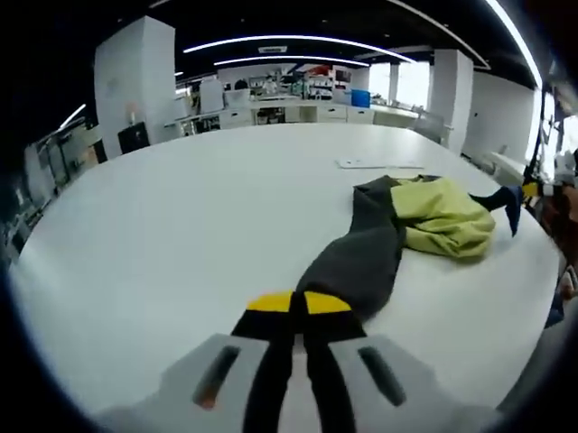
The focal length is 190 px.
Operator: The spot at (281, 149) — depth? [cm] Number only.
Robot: 57.3
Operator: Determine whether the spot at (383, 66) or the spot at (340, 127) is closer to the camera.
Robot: spot at (340, 127)
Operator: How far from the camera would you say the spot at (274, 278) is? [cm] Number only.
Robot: 21.1
